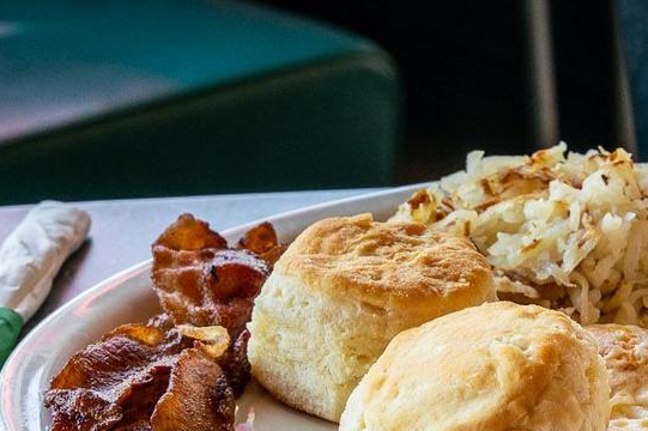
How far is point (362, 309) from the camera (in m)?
0.879
